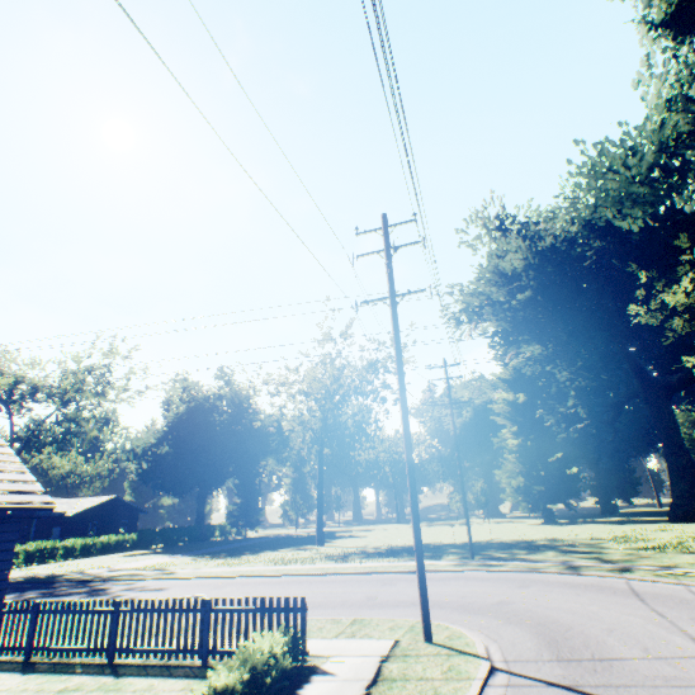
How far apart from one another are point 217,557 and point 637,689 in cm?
3322

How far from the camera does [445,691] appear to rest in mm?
6476

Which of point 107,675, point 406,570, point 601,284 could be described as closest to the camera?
point 107,675

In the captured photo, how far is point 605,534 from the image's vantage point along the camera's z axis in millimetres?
30863

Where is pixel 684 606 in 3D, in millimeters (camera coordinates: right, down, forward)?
(9122, 7029, 10560)

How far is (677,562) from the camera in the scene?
54.3ft

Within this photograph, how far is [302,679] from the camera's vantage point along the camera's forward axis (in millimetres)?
7401

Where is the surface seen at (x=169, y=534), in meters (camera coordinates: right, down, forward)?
(-23.76, 25.08, 53.87)

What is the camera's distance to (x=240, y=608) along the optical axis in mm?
9046

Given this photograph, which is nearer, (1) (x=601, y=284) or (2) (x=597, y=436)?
(1) (x=601, y=284)

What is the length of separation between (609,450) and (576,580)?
2187 inches

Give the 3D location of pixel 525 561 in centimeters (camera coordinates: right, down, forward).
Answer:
(889, 1067, 1968)

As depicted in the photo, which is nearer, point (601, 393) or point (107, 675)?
point (107, 675)

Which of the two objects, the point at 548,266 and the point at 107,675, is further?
the point at 548,266

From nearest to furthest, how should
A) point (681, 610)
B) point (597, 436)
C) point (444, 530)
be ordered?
point (681, 610), point (444, 530), point (597, 436)

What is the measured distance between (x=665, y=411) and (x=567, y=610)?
127ft

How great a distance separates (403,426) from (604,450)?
6466 cm

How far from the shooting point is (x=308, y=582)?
1827 centimetres

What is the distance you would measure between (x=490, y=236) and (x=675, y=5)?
28.3 metres

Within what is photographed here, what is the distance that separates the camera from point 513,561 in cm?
1995

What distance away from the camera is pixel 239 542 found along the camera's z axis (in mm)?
51513

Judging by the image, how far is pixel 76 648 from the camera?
9766 millimetres

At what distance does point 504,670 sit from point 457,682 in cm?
131
